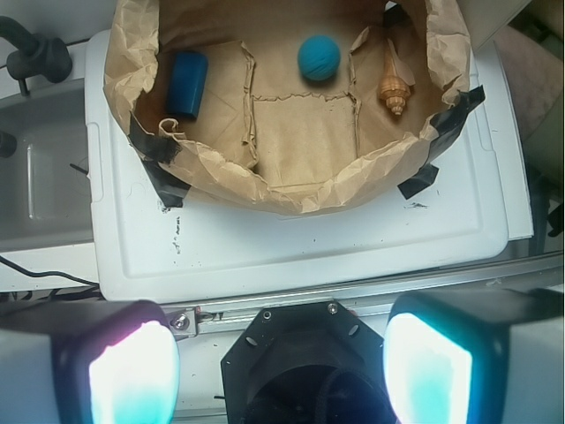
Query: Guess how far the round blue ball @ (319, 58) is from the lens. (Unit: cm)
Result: 27.0
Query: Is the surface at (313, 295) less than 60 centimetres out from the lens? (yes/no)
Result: Yes
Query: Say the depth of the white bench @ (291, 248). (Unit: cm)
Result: 28.7
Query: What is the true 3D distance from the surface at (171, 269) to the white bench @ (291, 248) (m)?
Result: 0.122
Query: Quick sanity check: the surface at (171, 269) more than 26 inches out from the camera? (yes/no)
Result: No
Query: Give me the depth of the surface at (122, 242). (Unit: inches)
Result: 11.7
